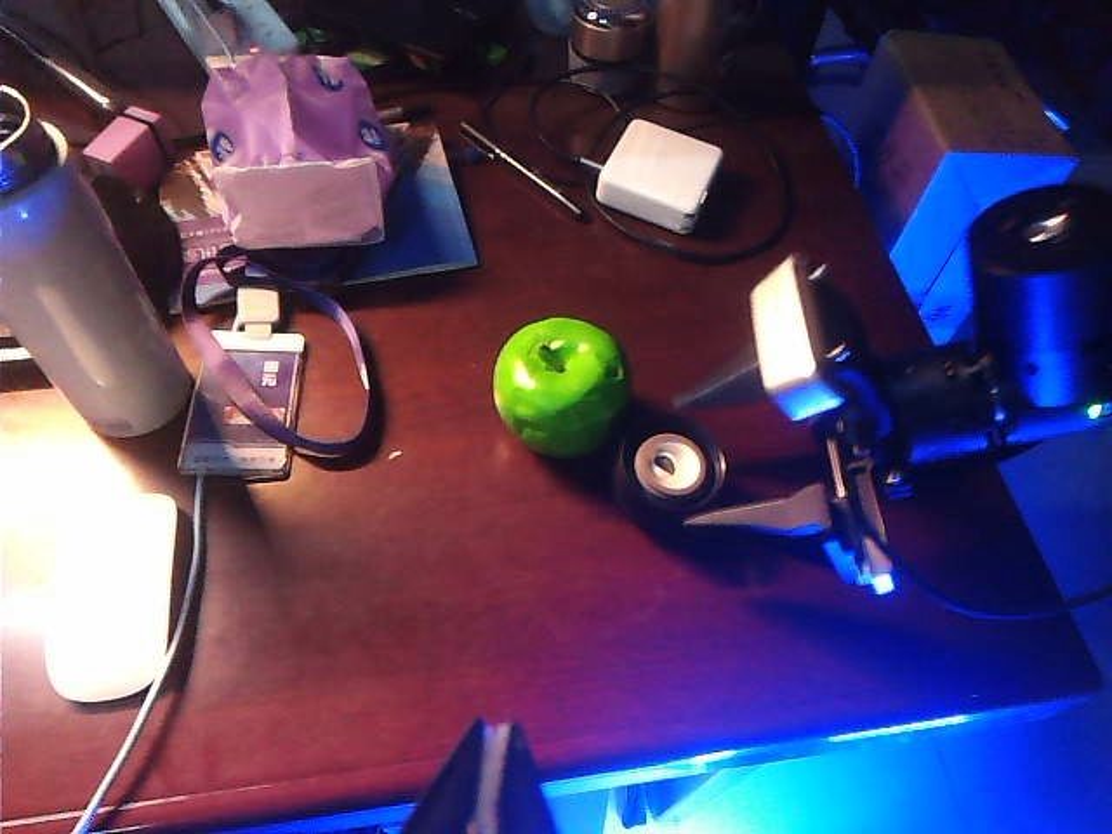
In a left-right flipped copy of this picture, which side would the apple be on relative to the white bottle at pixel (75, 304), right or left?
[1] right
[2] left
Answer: [2] left
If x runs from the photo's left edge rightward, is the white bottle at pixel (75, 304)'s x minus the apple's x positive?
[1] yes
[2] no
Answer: [2] no
